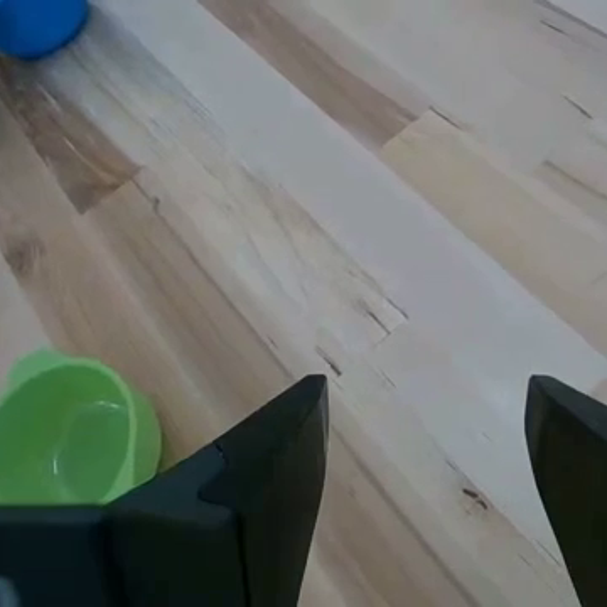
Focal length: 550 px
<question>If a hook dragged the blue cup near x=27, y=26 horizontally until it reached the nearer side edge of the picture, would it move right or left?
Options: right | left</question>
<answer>left</answer>
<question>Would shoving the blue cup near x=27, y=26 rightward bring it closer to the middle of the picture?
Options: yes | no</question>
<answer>yes</answer>
